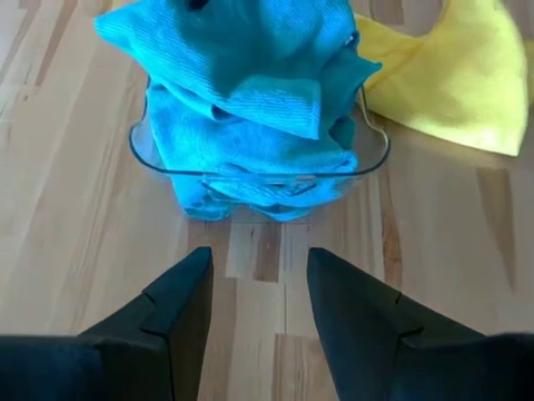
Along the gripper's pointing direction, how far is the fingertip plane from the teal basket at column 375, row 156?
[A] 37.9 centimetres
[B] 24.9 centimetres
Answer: B
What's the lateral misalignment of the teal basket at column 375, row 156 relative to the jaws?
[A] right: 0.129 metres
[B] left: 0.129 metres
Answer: A
